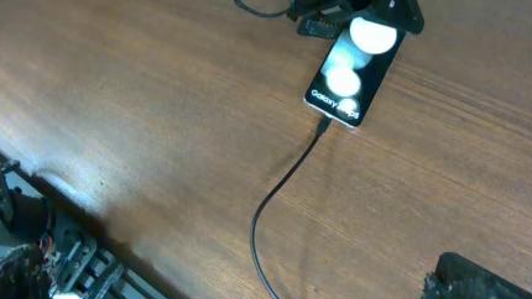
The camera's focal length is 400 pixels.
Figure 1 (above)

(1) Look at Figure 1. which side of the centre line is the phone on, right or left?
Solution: right
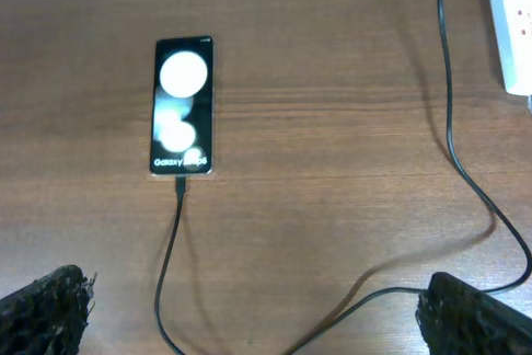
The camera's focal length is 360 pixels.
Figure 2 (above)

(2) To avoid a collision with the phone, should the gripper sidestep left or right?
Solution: right
